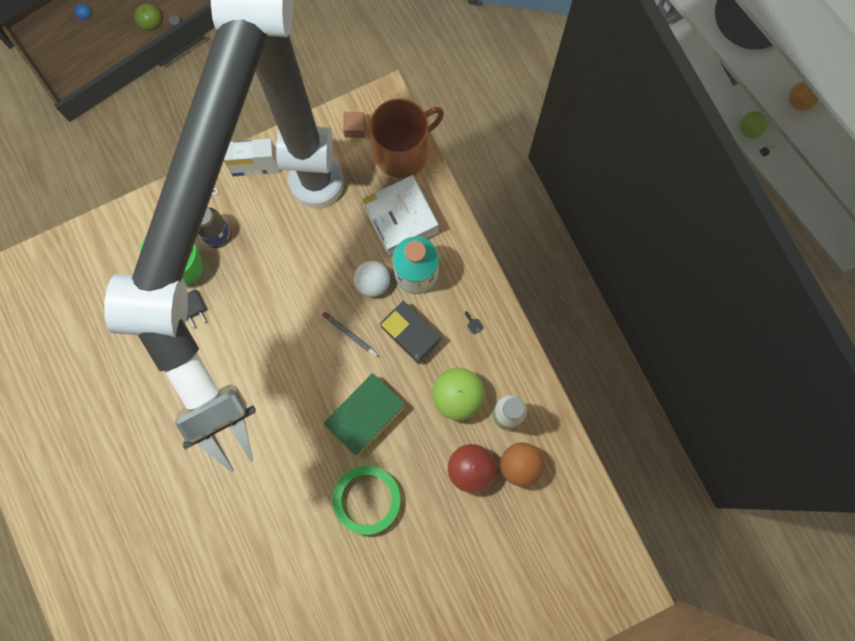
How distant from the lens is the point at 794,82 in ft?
7.469

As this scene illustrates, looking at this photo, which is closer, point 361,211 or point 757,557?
point 361,211

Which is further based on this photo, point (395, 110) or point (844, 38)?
point (844, 38)

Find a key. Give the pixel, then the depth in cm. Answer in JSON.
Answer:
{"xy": [474, 324], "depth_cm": 153.0}

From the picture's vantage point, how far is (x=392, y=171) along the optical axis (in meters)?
1.550

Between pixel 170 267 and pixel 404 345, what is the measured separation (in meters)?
0.517

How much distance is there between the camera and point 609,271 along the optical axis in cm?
225.9

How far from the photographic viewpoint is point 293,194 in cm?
155.2

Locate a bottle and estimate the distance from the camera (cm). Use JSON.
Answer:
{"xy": [509, 412], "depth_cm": 137.9}

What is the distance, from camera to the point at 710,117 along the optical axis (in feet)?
4.648

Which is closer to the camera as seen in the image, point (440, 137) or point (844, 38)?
point (844, 38)

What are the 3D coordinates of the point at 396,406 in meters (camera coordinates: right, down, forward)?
(-0.047, 0.131, 1.472)

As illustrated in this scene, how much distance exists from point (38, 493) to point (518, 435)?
747 millimetres

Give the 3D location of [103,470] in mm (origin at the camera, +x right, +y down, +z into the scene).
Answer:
(-502, 232, 1494)

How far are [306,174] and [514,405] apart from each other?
0.466 m

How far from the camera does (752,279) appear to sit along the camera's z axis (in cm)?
152.6

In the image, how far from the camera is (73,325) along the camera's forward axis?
153.6 centimetres

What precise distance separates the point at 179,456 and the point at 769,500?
1161 millimetres

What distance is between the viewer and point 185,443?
1109mm
